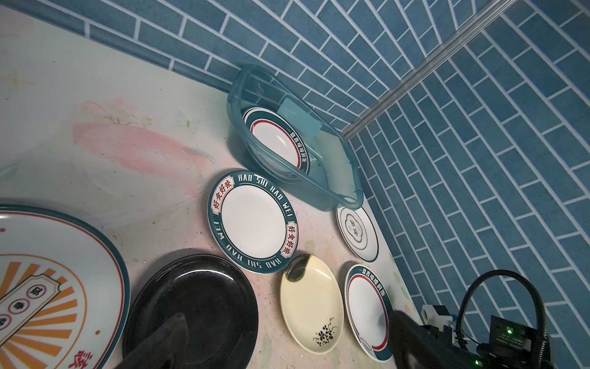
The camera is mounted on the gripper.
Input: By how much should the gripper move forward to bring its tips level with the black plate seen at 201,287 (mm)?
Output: 131
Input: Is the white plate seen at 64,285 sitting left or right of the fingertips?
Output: left
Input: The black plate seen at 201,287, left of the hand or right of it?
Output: left
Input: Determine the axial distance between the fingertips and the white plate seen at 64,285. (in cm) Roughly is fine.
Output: 9
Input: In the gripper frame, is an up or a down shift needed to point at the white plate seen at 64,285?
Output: down
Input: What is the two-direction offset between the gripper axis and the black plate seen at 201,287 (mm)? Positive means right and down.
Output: (-107, 123)
